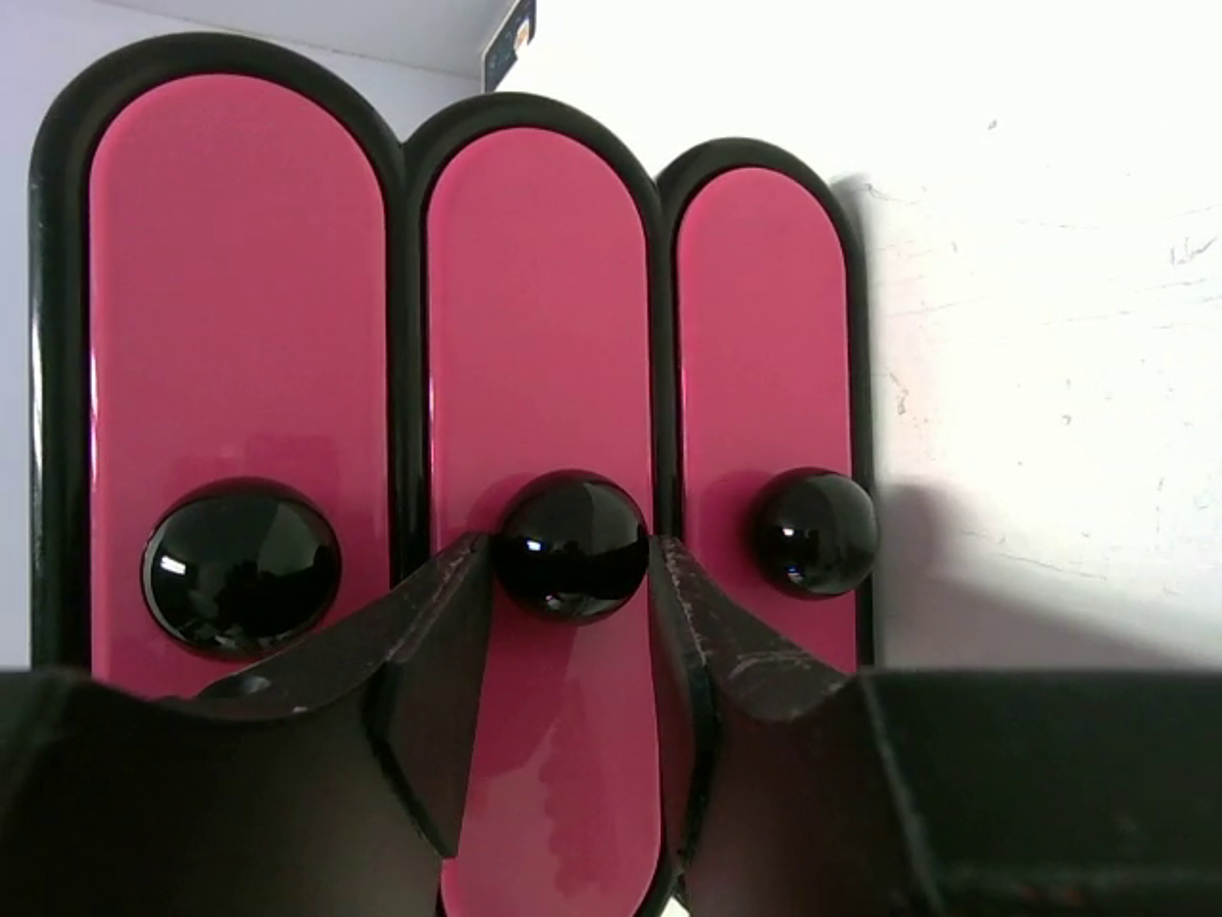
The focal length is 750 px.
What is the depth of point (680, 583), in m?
0.112
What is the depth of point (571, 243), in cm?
16.3
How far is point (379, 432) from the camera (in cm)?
14.4
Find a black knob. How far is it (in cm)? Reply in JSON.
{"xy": [243, 558], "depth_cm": 12.0}
